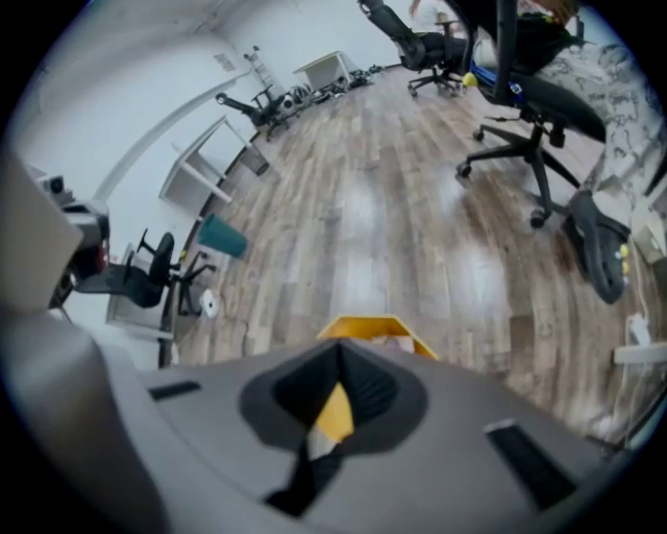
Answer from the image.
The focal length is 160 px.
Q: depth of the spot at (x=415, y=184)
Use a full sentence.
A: The spot at (x=415, y=184) has a depth from the camera of 0.626 m.
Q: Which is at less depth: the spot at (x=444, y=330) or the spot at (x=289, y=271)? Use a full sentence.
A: The nearer to the camera, of the spot at (x=444, y=330) and the spot at (x=289, y=271), is the spot at (x=444, y=330).
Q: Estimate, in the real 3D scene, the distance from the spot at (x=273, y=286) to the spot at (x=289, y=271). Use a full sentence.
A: The distance from the spot at (x=273, y=286) to the spot at (x=289, y=271) is 0.112 m.
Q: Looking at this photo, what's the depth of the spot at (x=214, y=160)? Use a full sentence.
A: Looking through the camera, the spot at (x=214, y=160) is about 1.964 m away.
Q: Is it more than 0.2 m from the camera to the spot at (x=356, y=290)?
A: Yes.
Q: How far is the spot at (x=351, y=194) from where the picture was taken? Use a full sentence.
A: Along the camera's viewing axis, the spot at (x=351, y=194) is 0.759 m out.
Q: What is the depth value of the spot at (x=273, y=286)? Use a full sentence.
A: From the lens, the spot at (x=273, y=286) is about 0.732 m away.
